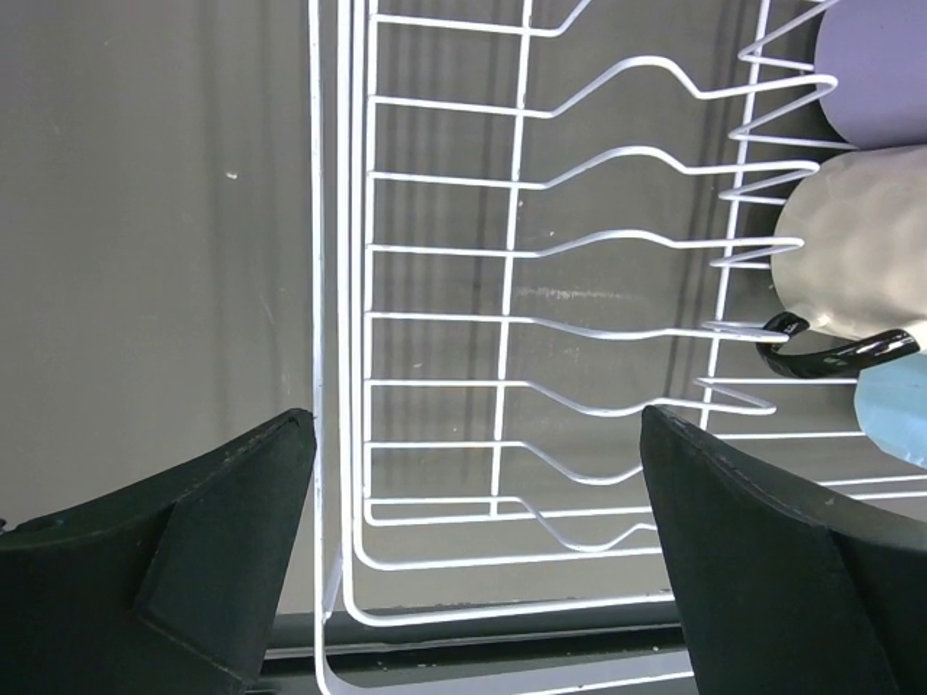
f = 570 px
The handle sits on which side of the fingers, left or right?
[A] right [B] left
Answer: [A] right
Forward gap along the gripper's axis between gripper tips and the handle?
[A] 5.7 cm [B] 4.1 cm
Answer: [A] 5.7 cm
